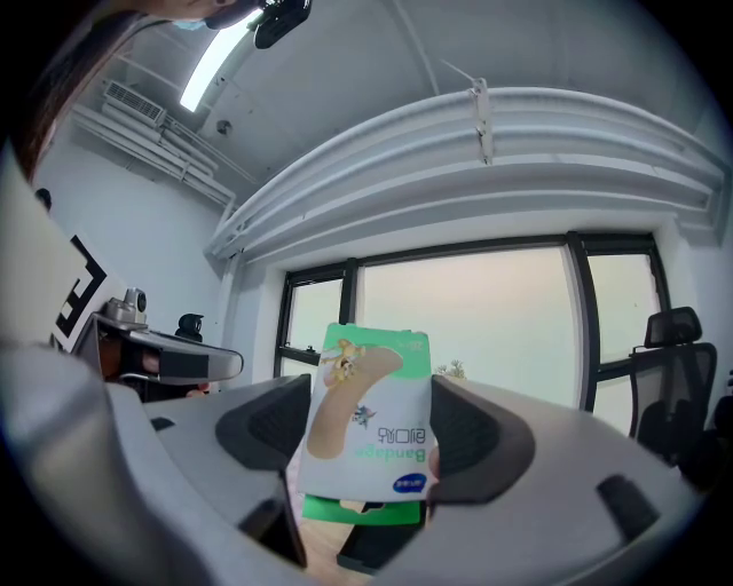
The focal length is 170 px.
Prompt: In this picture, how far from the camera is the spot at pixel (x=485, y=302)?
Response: 99.4 cm

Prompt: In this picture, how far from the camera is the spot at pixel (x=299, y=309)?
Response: 178.5 cm

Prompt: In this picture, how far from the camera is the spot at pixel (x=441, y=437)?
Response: 6.9 cm

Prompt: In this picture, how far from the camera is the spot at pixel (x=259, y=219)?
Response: 131.0 cm

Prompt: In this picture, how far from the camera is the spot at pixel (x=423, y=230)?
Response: 101.0 cm

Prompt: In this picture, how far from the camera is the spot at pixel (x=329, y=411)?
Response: 8.2 cm

